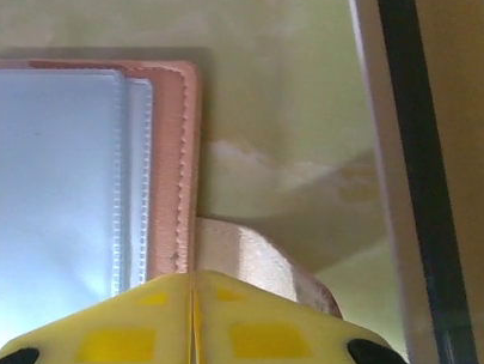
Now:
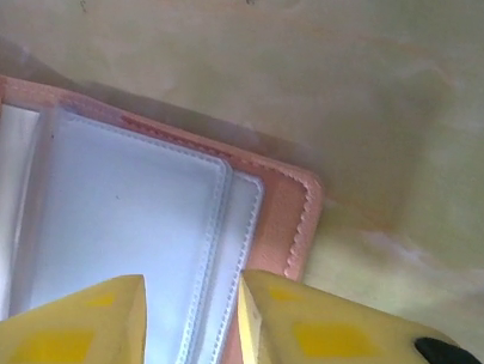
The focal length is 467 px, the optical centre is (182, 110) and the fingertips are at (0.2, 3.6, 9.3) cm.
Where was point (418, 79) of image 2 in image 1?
out of view
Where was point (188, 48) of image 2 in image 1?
[63, 1]
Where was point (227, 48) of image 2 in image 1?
out of view
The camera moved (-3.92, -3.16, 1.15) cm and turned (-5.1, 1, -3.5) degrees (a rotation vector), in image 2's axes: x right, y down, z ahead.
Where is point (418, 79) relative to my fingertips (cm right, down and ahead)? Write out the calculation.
Same point in image 1: out of view, so can't triangulate
Depth ≈ 10.6 cm
Right of the camera = (x - centre x) × depth / focal length = (418 - 182) × 10.6 / 467 = 5.4 cm
Down from the camera = (y - centre y) × depth / focal length = (79 - 110) × 10.6 / 467 = -0.7 cm
Offset = (right, down, depth) - fingertips = (5.4, -0.7, 10.6) - (0.2, 3.6, 9.3) = (5.2, -4.3, 1.3) cm
Between the fingers? no
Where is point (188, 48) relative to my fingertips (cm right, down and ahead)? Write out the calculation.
Same point in image 1: (63, 1)
Lens distortion: small
With the camera's turn undone = (63, 1) rotated by (5.1, -1, 3.5) degrees = (59, -52)
Disparity in x = 59 - 188 = -129 px
Pixels from centre = 59 - 182 = -123 px
Depth = (focal length × move right - pixels from centre × move ahead) / disparity = (467 × (-3.92) - (-123) × 1.15) / (-129) = (-1830.64 - (-141.45)) / (-129) = -1689.19 / (-129) = 13.1 cm
Right of the camera = (x - centre x) × depth / focal length = (188 - 182) × 13.1 / 467 = 0.2 cm
Down from the camera = (y - centre y) × depth / focal length = (48 - 110) × 13.1 / 467 = -1.7 cm
Offset = (right, down, depth) - fingertips = (0.2, -1.7, 13.1) - (0.2, 3.6, 9.3) = (0.0, -5.3, 3.8) cm
Between the fingers? no
